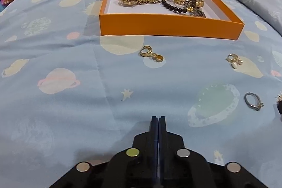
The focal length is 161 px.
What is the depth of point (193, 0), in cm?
25.6
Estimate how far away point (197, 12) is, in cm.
26.0
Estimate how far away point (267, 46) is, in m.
0.243
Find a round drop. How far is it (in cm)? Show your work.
Position in the image: (151, 54)
Endpoints: (141, 49), (164, 58)
Size in the image = √((164 - 141)² + (58 - 49)²) = 25 px
Real size ≈ 2.9 cm
Distance = focal length × real size / size in the image = 161 × 2.9 / 25 = 18.7 cm
